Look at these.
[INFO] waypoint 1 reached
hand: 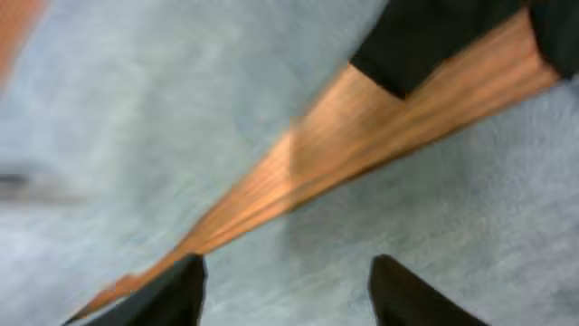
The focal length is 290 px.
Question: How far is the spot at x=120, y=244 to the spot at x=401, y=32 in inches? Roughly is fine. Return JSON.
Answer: {"result_in": 9}

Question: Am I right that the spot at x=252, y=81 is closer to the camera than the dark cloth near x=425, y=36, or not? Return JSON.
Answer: {"result": false}

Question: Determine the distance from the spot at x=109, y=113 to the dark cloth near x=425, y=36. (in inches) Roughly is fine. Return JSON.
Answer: {"result_in": 8}

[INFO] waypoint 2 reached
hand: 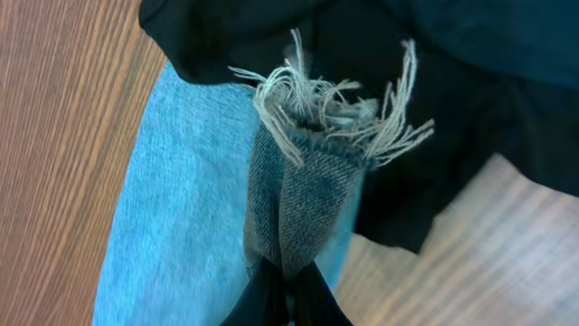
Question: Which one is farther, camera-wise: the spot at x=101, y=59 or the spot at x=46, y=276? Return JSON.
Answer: {"result": "spot at x=46, y=276"}

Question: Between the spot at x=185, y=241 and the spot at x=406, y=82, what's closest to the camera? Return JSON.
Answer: {"result": "spot at x=406, y=82"}

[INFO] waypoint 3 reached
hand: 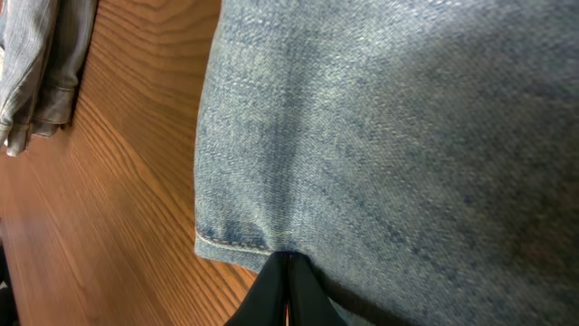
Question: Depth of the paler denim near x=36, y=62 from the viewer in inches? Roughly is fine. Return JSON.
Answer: {"result_in": 10}

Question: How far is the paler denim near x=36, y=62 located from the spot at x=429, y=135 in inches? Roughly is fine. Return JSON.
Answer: {"result_in": 12}

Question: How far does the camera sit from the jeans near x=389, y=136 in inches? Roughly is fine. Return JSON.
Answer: {"result_in": 4}

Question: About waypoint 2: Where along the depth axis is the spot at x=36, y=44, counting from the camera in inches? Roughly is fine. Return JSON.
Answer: {"result_in": 8}

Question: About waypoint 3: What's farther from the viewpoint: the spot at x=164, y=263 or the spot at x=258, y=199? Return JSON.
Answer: {"result": "spot at x=164, y=263"}

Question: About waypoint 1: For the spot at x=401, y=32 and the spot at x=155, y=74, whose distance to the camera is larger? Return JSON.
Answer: {"result": "spot at x=155, y=74"}

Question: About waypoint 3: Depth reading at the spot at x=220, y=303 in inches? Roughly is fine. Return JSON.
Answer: {"result_in": 6}

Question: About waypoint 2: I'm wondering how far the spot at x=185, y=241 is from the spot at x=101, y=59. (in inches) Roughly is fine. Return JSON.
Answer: {"result_in": 5}

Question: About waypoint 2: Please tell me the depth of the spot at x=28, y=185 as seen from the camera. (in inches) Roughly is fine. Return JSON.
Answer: {"result_in": 9}

